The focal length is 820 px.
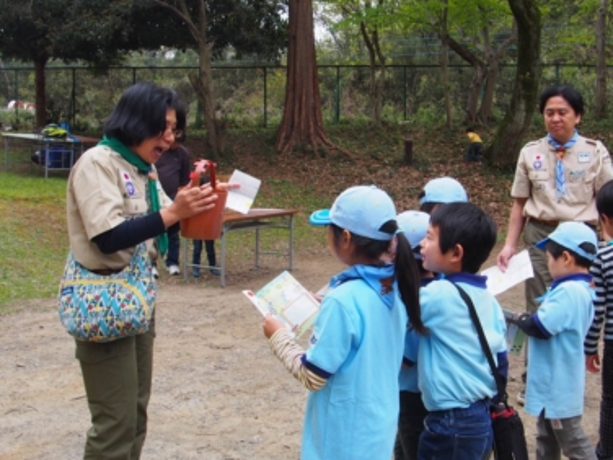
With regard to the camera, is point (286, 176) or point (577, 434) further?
point (286, 176)

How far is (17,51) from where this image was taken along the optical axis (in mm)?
18738

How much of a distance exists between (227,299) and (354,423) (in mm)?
5562

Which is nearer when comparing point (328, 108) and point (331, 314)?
point (331, 314)

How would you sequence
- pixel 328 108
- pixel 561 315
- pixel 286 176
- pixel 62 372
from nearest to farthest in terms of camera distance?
pixel 561 315 < pixel 62 372 < pixel 286 176 < pixel 328 108

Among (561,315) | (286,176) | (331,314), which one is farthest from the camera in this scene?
(286,176)

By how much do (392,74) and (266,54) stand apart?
7241 millimetres

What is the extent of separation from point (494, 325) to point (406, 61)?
2355 centimetres

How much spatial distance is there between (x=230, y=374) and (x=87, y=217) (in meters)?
2.98

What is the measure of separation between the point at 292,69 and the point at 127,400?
13.7 meters

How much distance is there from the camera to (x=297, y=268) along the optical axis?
32.3 feet

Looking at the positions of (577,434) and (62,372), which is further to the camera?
(62,372)

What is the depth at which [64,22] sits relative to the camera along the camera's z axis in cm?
1614

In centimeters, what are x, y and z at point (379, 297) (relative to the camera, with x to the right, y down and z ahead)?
(23, 21, 253)

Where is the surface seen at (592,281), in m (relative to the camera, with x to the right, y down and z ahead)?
(1.24, 0.22, 3.46)

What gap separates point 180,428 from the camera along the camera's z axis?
457 centimetres

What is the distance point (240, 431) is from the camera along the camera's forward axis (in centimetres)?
452

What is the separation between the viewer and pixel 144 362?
3.19m

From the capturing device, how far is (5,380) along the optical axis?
216 inches

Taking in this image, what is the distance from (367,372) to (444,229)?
55cm

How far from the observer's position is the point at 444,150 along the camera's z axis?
1714 centimetres

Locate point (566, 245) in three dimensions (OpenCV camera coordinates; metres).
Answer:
(1.06, 0.06, 3.28)

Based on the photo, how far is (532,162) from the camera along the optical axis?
4378 millimetres
